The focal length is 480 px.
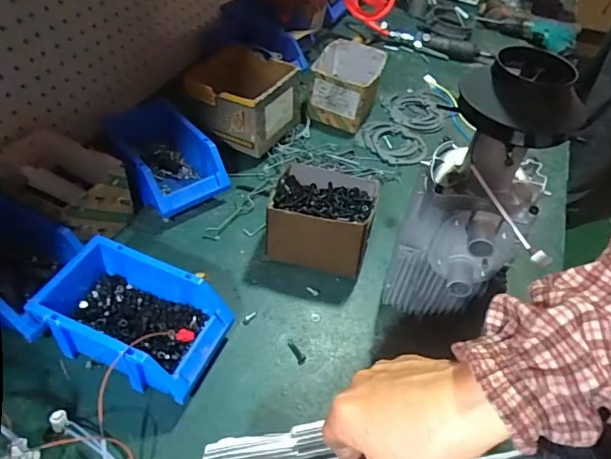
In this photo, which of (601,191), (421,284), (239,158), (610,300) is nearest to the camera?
(610,300)

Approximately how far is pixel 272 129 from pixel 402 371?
1.813 feet

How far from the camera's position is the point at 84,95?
73.1 centimetres

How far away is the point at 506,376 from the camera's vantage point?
25.5cm

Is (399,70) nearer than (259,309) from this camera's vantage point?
No

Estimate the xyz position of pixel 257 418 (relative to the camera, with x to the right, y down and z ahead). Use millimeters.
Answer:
(-51, 200, 514)

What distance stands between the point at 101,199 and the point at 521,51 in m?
0.494

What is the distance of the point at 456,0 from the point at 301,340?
1.235m

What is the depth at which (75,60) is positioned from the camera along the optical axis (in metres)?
0.699

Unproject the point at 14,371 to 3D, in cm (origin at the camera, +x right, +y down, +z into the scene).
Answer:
(-31.4, 15.3, 52.1)

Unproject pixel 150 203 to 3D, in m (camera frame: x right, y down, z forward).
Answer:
(-0.225, -0.037, 0.702)

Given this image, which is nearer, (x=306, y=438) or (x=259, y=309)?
(x=306, y=438)

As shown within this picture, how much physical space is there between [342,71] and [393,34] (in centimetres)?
32.2

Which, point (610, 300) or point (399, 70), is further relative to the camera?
point (399, 70)

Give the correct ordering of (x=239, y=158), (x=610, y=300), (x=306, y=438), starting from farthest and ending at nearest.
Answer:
(x=239, y=158)
(x=306, y=438)
(x=610, y=300)

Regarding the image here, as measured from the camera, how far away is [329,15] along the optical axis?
4.157 feet

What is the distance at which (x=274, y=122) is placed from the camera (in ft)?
2.566

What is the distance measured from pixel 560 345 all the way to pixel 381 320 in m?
0.369

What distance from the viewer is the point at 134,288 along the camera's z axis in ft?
1.907

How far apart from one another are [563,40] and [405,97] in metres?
0.560

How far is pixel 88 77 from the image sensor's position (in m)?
0.730

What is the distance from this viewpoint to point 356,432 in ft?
0.951

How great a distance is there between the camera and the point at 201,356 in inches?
20.41
